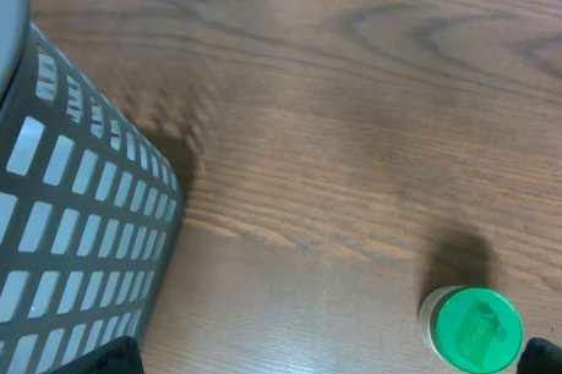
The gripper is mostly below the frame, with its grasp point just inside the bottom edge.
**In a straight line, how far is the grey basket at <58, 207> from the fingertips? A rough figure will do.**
around 186 millimetres

